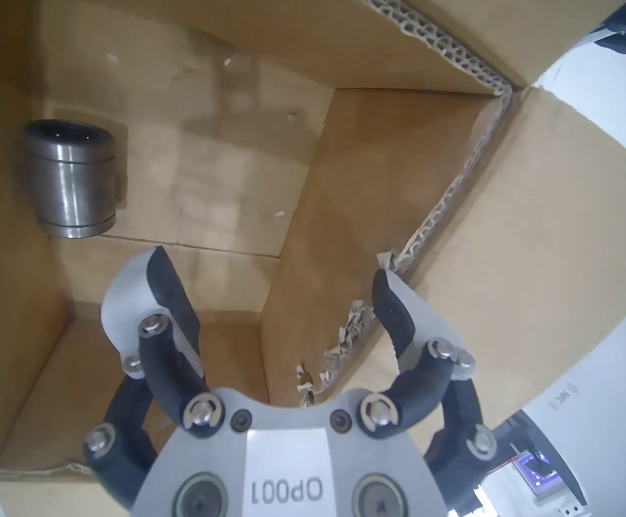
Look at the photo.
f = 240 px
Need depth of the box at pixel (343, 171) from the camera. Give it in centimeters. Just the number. 18
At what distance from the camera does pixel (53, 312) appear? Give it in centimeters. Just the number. 20
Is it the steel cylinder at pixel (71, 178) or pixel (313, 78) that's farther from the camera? pixel (313, 78)
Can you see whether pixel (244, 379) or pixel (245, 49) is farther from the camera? pixel (244, 379)
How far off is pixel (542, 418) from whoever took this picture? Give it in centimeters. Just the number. 242
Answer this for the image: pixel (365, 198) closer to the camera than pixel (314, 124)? yes
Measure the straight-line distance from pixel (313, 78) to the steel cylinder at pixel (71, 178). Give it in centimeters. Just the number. 18
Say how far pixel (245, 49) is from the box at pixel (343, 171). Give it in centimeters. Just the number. 11
